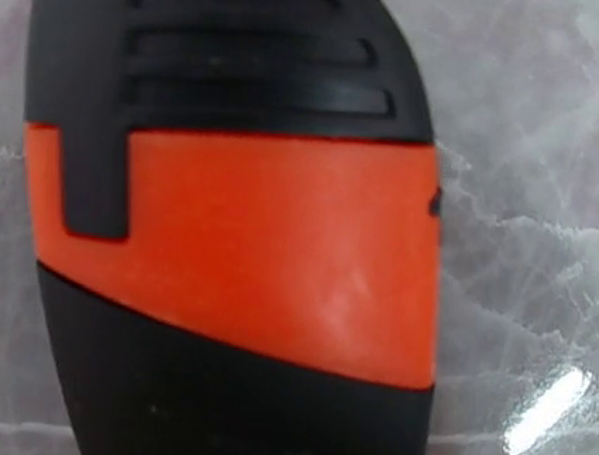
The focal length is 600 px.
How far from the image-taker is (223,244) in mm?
52

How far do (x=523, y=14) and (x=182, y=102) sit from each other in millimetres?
47

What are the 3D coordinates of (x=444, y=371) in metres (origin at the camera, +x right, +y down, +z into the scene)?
(0.020, 0.019, 0.078)

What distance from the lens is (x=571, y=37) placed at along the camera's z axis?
7.0 cm

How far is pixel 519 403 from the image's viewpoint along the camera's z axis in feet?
0.260

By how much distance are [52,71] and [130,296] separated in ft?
0.075

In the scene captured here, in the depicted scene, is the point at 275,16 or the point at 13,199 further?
the point at 13,199

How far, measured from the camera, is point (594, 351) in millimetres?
78

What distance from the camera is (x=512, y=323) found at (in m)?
0.077

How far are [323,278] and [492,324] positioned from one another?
1.37 inches

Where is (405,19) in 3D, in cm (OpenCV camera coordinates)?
(1.3, -2.6, 7.0)

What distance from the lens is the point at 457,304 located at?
0.077 m

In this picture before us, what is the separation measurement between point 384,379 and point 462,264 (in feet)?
0.084

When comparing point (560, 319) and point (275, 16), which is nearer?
point (275, 16)

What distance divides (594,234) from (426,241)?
0.113ft

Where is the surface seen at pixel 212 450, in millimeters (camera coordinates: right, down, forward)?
(-8, 22, 56)

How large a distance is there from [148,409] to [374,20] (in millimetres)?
43

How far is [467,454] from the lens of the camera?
0.081 meters

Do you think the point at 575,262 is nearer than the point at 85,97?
No

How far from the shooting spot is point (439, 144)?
0.073m

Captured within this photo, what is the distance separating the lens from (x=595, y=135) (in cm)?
7.3
